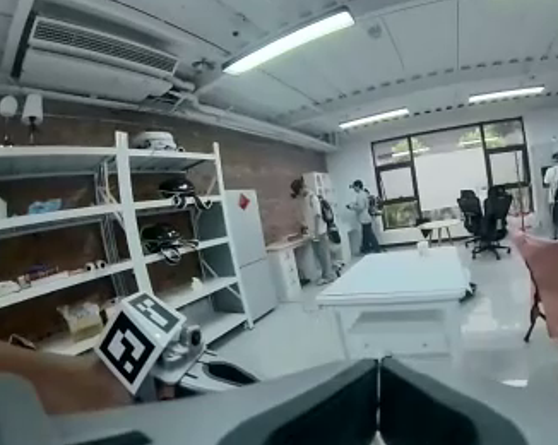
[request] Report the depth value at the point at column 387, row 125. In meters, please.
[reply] approx. 4.335 meters
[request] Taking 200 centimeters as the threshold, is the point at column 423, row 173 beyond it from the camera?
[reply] yes
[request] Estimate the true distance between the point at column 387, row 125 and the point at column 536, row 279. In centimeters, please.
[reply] approx. 415.0 centimeters
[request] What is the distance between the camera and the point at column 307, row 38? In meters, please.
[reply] approx. 1.777 meters
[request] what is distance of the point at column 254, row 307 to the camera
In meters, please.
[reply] approx. 2.877 meters
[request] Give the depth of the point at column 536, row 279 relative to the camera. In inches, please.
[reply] approx. 32.9 inches
